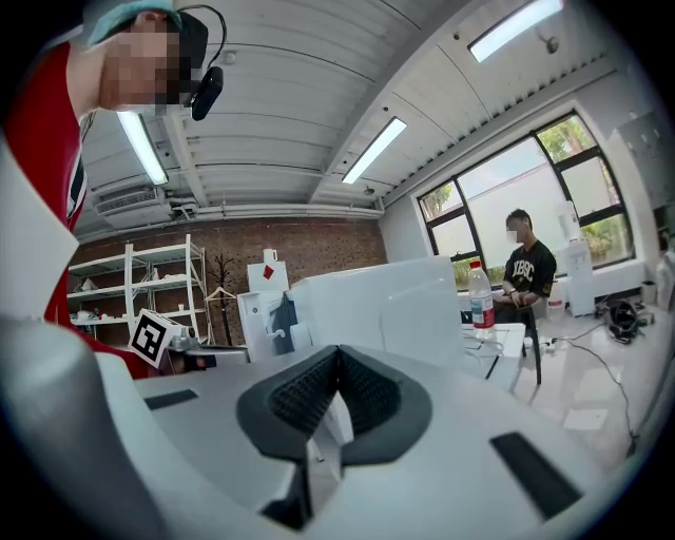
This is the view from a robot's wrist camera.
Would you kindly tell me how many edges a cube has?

A cube has twelve edges.

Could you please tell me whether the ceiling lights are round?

No, they are long and straight.

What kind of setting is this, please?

It is an indoor room with a brick wall, metal shelving and a large window, resembling a workshop or lab.

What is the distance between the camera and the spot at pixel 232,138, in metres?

1.34 meters

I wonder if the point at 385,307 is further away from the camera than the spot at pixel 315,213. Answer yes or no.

no

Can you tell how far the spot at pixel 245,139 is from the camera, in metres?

1.43 meters

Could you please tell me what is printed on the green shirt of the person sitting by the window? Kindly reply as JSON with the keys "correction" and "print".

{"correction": "The seated person's shirt is black, not green.", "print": "light-coloured lettering"}

